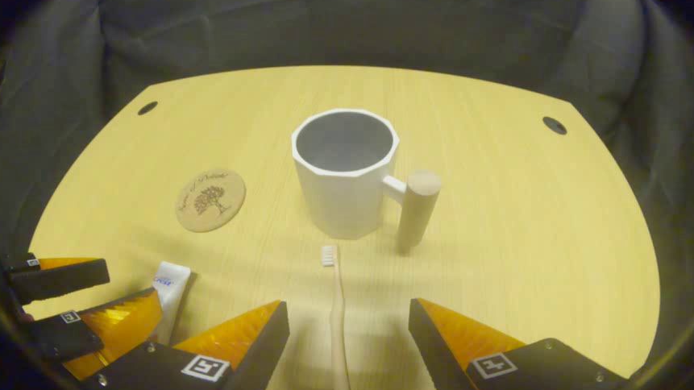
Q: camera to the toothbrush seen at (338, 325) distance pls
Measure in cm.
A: About 19.3 centimetres.
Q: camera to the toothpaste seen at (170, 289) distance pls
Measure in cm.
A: About 18.6 centimetres.
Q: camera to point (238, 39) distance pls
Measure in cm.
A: About 49.9 centimetres.
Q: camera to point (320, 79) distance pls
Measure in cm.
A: About 46.5 centimetres.
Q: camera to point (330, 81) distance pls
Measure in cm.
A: About 45.5 centimetres.
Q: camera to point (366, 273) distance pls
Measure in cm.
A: About 22.4 centimetres.
